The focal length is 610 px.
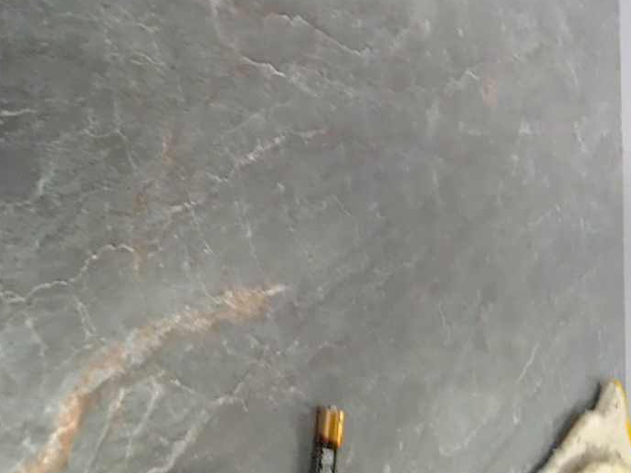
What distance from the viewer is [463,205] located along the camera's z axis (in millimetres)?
361

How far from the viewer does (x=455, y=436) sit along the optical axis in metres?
0.350

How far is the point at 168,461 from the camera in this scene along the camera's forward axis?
19.4 centimetres

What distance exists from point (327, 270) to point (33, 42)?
0.476 feet

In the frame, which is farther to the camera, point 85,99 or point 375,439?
point 375,439

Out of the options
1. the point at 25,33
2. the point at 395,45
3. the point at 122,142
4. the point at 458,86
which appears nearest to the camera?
the point at 25,33

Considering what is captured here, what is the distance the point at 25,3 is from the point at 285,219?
119mm

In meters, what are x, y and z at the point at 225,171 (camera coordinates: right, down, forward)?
(-0.033, -0.022, 0.216)

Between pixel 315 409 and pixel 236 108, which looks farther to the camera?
pixel 315 409

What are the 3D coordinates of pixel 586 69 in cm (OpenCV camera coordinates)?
(22.0, -12.9, 54.4)

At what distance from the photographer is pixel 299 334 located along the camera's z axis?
24.7 centimetres

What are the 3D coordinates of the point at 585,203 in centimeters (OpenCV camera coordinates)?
(21.7, -2.6, 53.9)

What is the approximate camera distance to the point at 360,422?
279 millimetres

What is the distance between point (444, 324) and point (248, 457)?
15.3 cm

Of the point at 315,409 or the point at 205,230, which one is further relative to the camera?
the point at 315,409

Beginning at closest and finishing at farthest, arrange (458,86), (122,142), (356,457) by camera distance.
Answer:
(122,142)
(356,457)
(458,86)

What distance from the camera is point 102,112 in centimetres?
17.7

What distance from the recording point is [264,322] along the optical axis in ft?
0.758

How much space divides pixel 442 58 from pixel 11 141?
249mm

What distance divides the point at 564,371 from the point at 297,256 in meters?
0.324

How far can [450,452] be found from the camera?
0.344m

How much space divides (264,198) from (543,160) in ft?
0.969

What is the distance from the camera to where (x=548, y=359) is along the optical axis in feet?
1.528
